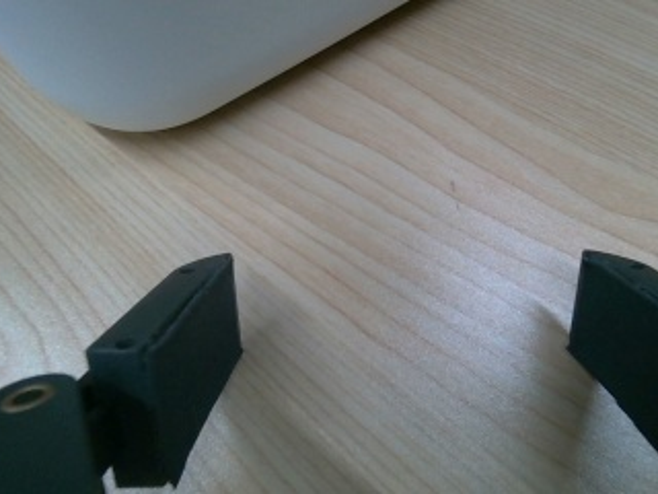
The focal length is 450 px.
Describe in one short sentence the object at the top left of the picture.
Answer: It is a smooth, pale object with a rounded corner, only partly in view.
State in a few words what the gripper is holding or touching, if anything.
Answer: Not holding anything
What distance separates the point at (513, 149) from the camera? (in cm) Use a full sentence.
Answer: From where the picture was taken, the point at (513, 149) is about 12.9 centimetres away.
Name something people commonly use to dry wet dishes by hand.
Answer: A dish towel
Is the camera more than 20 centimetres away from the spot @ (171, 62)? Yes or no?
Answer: No.
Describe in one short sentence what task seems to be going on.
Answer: The open gripper is positioned over a wooden surface, but no specific task is clear.
